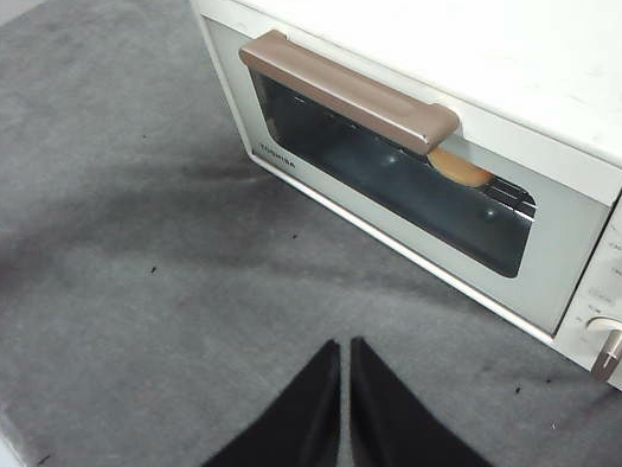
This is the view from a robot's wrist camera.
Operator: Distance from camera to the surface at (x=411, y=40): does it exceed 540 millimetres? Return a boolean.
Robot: false
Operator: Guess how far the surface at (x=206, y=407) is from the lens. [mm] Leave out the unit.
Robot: 393
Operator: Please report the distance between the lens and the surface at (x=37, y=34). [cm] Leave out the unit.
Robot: 73
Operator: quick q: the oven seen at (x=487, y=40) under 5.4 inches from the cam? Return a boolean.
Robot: false
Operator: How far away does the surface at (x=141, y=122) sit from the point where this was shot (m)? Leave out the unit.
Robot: 0.59
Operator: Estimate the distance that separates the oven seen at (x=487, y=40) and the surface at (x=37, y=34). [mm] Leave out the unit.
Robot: 665
